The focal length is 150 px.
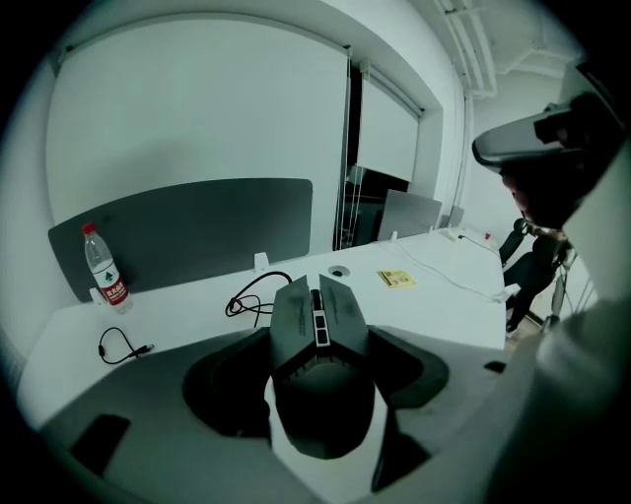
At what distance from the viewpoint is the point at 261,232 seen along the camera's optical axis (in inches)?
14.60

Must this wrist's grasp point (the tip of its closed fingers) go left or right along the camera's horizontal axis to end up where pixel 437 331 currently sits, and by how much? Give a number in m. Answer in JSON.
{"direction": "right", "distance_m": 0.252}

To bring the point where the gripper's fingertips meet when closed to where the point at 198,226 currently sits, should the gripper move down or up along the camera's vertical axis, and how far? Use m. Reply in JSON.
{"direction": "up", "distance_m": 0.114}

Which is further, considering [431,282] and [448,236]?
[448,236]

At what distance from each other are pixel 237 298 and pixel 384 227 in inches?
24.62

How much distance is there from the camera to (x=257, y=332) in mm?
85

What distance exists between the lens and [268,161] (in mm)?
460

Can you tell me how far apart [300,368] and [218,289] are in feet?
1.12

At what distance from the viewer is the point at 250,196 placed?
31.7cm

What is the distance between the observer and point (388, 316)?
0.29m

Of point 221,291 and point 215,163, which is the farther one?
point 215,163

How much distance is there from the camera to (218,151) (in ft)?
1.18

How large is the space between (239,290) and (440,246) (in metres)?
1.01

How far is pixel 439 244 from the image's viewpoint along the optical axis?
760mm

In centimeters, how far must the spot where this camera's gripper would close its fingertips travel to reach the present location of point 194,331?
28.3

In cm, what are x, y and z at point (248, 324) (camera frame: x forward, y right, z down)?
(25.5, -13.4, 13.7)

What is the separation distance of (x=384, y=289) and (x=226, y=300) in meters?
0.40

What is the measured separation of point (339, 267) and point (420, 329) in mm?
282

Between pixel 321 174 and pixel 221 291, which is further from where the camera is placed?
pixel 321 174

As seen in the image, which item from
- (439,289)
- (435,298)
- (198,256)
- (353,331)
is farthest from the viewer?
(439,289)

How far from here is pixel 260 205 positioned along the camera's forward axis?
0.34 meters

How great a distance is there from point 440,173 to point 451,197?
828mm

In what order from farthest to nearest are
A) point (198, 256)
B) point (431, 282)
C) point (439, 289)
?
point (431, 282)
point (439, 289)
point (198, 256)

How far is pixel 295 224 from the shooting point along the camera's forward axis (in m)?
0.41

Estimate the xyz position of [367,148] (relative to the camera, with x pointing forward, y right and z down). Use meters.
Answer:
(0.715, 0.277, -0.599)

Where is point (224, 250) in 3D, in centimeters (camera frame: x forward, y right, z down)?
(34.0, -23.8, -0.7)

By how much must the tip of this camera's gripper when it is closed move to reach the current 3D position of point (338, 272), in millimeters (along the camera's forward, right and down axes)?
(332, 53, 3)
